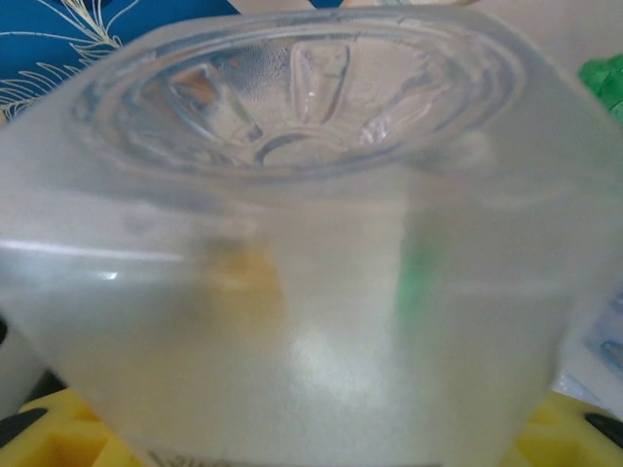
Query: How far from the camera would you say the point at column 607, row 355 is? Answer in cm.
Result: 22.7 cm.
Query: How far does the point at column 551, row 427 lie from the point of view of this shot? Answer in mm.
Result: 60 mm.
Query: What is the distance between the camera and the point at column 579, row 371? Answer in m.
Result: 0.233 m.
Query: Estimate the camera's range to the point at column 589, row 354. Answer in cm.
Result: 23.4 cm.
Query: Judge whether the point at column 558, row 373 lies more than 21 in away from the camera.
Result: No.
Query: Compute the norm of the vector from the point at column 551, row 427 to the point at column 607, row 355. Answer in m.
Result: 0.223 m.
